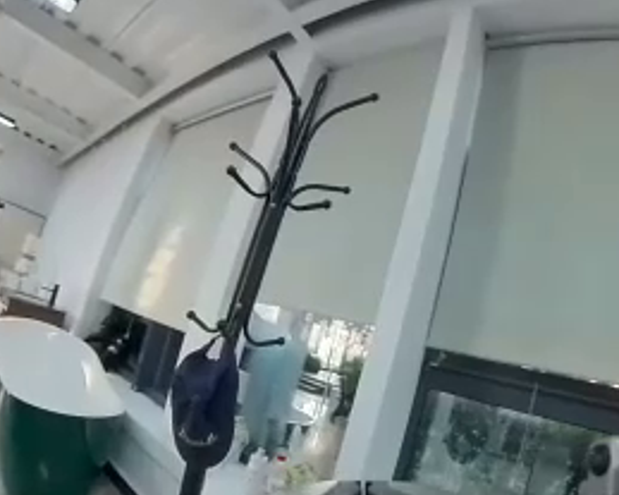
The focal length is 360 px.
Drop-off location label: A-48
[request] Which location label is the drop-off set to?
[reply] The drop-off is set to A-48.
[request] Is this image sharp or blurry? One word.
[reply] Blurry
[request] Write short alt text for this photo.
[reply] A black coat stand with a dark blue item hanging on it, in front of windows with pale blinds.
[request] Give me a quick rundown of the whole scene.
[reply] A black stand with curved hooks leans across a tilted view of a bright white room, with a dark blue item hanging from a low hook. Behind it are tall windows with pale roller blinds partly pulled down. At the lower left there's a white rounded top over a dark green base.
[request] Let me check the distance from the surface at (94, 10) to the surface at (615, 32).
[reply] 3.40 m
[request] How far is the point seen at (268, 245) from the point seen at (204, 400)?
[reply] 0.37 m
